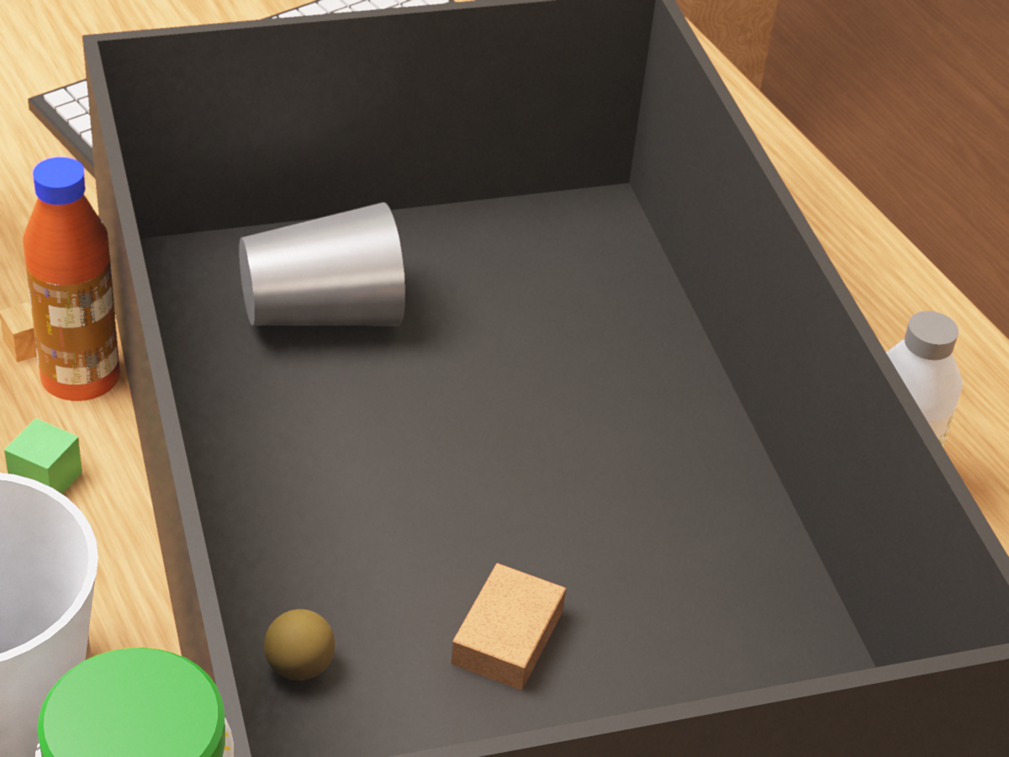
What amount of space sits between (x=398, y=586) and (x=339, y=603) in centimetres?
3.7

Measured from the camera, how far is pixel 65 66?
59.77 inches

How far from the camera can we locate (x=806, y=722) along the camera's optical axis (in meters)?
0.921

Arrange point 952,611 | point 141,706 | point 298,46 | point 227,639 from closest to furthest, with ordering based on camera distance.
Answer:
point 141,706, point 952,611, point 227,639, point 298,46

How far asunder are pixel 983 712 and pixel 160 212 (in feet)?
2.242

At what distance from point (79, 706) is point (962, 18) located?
8.815 feet

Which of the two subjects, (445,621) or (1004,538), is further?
(1004,538)

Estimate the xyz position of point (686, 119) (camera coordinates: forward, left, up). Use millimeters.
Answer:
(1319, -124, 176)

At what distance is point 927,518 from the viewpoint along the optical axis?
1.043 meters

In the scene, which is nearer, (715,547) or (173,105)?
(715,547)

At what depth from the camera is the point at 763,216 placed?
1209 millimetres

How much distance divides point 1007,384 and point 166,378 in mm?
602

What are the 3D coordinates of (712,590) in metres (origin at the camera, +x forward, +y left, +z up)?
(1.168, -0.125, -0.128)

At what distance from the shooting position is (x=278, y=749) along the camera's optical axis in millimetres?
1063

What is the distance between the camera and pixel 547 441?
1.251m

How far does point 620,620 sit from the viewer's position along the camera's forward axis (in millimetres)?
1147

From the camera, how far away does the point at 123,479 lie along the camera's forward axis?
1.205 metres
